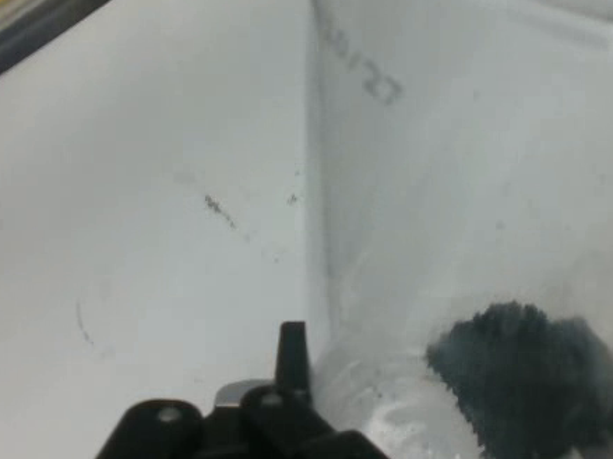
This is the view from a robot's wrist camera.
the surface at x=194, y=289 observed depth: 51.9 centimeters
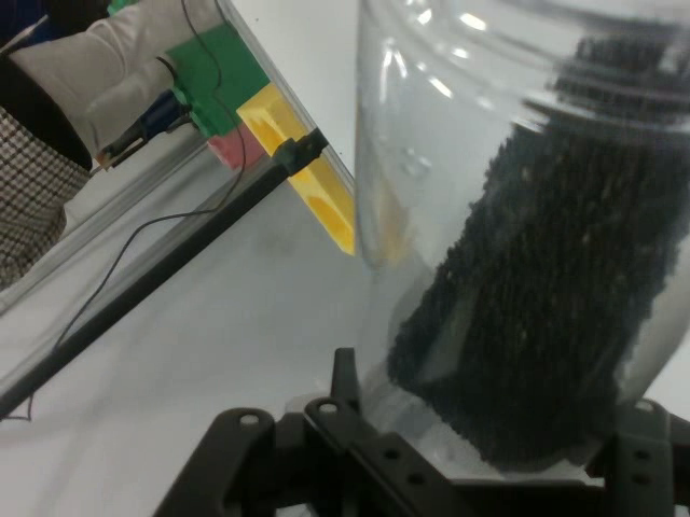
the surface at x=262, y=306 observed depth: 147.0 centimeters
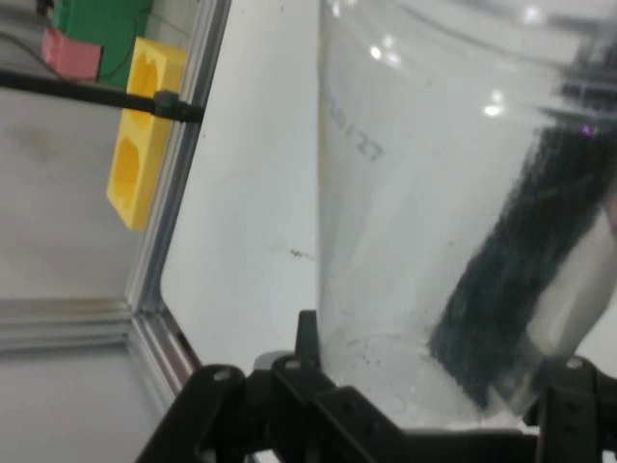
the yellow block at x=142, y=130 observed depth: 93.9 centimeters
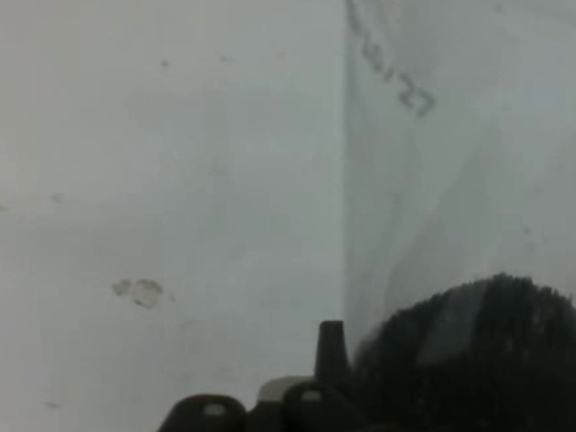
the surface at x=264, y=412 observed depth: 13.5 centimeters
